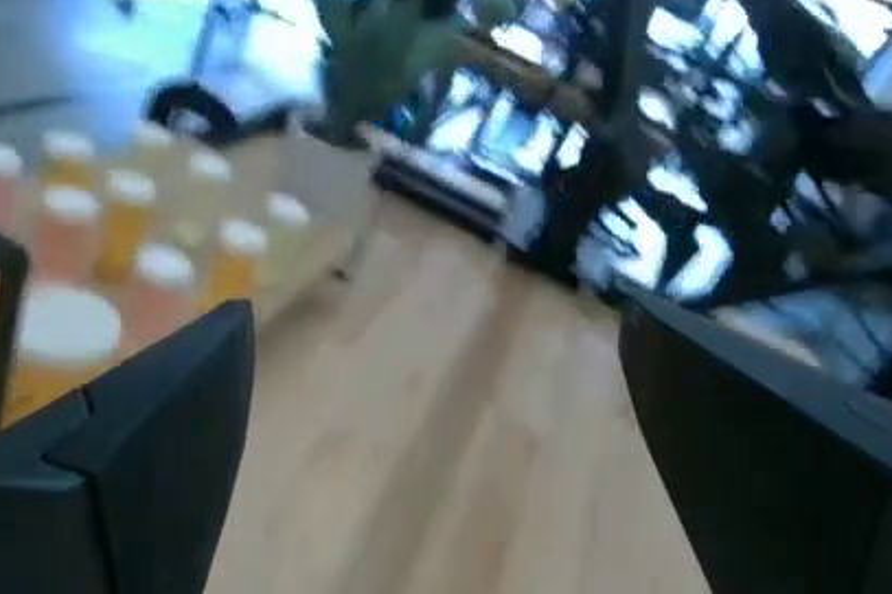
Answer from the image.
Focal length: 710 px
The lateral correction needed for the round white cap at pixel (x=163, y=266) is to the left.
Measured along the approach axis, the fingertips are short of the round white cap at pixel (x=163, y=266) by 22 centimetres.
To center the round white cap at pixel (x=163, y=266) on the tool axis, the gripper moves 11 centimetres left and 9 centimetres down.
